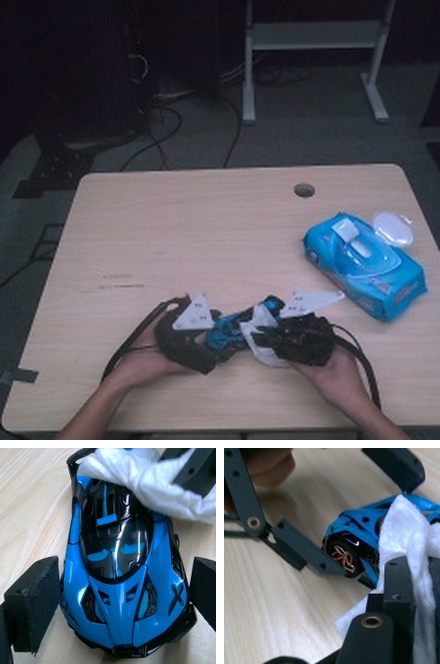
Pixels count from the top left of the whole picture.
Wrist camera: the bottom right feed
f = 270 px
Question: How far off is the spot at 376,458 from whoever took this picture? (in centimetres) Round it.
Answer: ~16 centimetres

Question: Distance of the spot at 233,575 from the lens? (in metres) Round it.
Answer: ~0.21 metres

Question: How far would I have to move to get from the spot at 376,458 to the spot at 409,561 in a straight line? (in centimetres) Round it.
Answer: ~9 centimetres

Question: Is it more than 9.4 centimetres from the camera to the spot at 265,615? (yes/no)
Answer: Yes

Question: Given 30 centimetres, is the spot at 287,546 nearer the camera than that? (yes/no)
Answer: Yes

